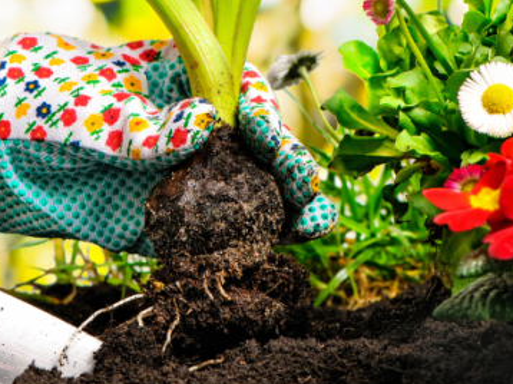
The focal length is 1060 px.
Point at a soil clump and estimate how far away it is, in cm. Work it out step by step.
Position in the image: (221, 252)
Edges: (209, 138), (234, 343)
Size in the image = sqrt((234 - 209)**2 + (343 - 138)**2) = 207 px
Actual size ~ 7.8 cm
Distance from the camera = focal length * actual size / size in the image = 1060 * 7.8 / 207 = 39.9 cm
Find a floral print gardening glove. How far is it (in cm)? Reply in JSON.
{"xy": [116, 139], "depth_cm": 43.3}
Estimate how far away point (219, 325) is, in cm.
38.3
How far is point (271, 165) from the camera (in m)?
0.421
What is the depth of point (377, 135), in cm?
41.0
